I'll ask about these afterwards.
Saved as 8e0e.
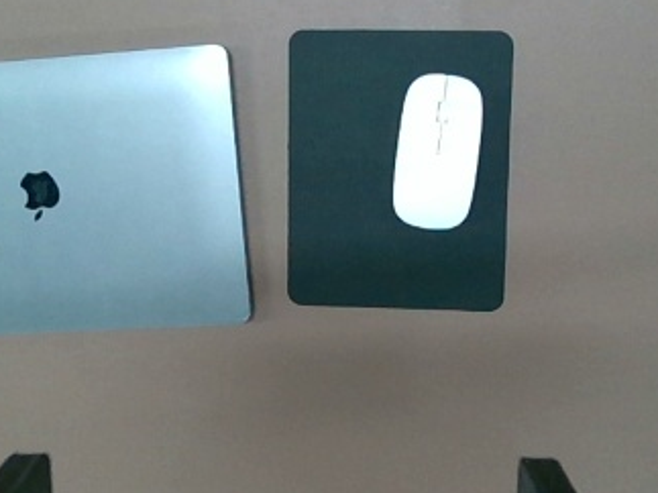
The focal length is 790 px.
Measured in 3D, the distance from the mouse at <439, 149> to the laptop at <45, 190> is 301 millimetres.
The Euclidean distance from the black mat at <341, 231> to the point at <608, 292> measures 205 millimetres.
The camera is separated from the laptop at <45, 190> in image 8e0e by 606 millimetres.
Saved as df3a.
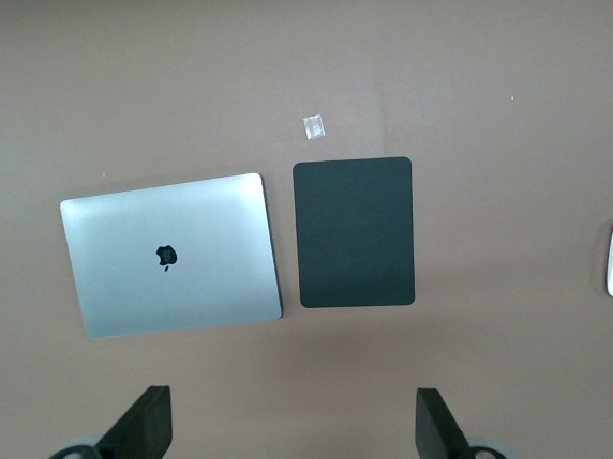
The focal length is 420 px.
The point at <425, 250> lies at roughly 576 millimetres from the camera.
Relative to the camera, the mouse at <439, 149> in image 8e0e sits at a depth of 581 millimetres.
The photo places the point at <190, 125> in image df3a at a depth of 598 millimetres.
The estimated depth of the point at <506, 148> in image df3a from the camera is 551 millimetres.
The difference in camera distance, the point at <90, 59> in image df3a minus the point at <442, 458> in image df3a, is 493 millimetres.
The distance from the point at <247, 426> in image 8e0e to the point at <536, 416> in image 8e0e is 226 millimetres.
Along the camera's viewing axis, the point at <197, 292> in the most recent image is 611 millimetres out.
